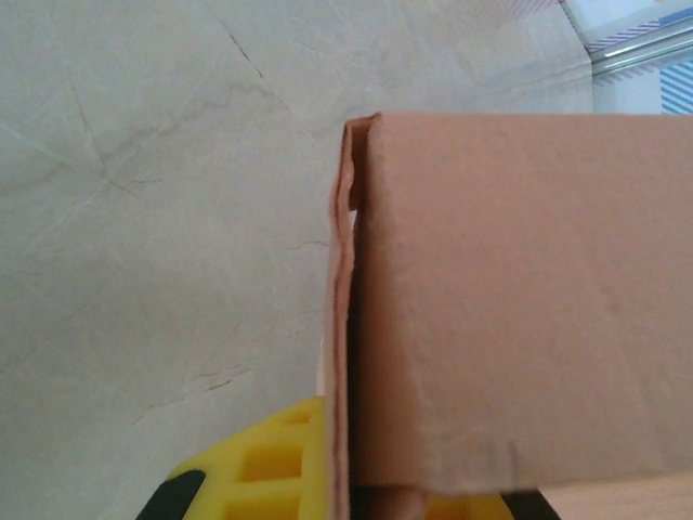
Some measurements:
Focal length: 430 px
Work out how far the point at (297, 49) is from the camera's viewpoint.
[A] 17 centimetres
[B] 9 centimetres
[A] 17 centimetres
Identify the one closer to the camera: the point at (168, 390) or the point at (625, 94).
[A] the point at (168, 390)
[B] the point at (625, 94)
[A] the point at (168, 390)
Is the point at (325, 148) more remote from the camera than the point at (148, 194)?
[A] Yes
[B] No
[A] Yes
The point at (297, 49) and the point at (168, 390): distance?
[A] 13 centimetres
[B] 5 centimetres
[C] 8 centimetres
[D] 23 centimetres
[A] 13 centimetres
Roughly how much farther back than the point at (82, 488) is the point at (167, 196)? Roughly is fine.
2 centimetres
